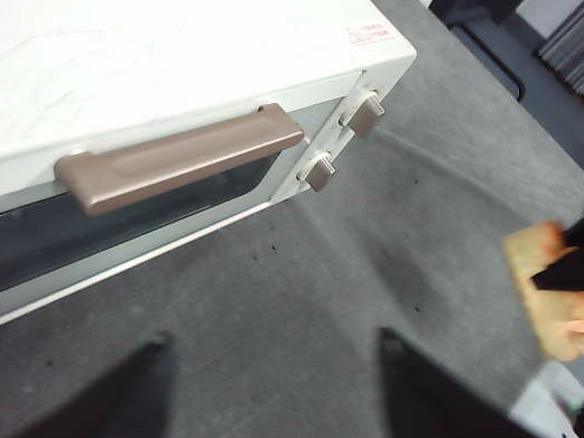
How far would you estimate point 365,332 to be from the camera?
483 millimetres

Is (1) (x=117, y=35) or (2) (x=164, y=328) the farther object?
(2) (x=164, y=328)

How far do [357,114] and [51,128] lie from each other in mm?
253

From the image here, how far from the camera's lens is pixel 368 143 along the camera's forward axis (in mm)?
656

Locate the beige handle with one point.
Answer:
(179, 155)

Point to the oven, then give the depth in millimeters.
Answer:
[135,54], 254 millimeters

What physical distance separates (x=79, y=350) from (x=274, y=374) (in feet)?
0.499

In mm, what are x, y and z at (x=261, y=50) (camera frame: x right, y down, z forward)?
(-18, -100, 302)

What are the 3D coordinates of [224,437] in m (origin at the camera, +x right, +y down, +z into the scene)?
(-0.049, 0.159, 0.368)

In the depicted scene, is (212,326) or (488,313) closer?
(212,326)

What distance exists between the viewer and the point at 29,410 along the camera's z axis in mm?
319

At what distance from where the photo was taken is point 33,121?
0.680 feet

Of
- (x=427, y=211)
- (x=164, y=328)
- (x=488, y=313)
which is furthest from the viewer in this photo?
(x=427, y=211)

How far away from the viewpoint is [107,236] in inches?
12.90

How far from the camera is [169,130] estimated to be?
25.2cm

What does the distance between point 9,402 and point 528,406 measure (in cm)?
47.2

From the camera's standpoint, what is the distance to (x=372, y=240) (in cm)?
55.9

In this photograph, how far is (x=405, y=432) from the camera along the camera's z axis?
0.098 meters

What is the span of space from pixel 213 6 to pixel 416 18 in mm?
716
